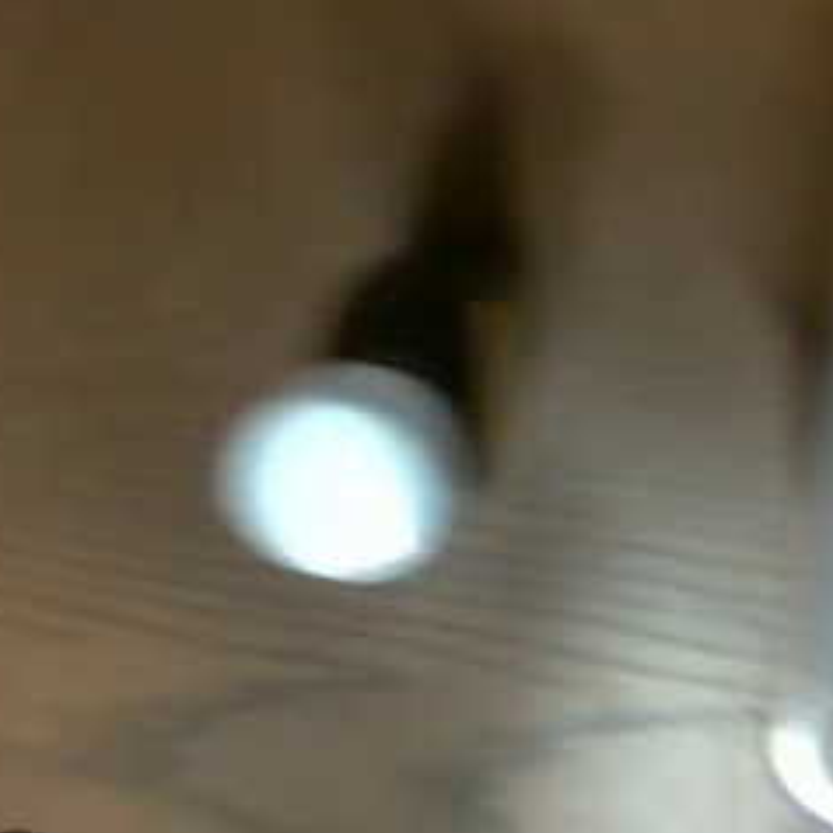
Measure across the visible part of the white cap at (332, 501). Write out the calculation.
Real size: about 3.3 cm
Endpoints: (313, 576), (369, 366)
Size in the image = sqrt((369 - 313)^2 + (576 - 366)^2) = 217 px
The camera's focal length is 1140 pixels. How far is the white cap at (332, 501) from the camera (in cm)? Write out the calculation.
Distance from the camera = focal length * real size / size in the image = 1140 * 3.3 / 217 = 17.3 cm
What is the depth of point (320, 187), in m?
0.264
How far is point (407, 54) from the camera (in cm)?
25.3
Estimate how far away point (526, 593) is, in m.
0.294
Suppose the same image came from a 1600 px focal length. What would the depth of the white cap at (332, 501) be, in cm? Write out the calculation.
Distance from the camera = focal length * real size / size in the image = 1600 * 3.3 / 217 = 24.3 cm
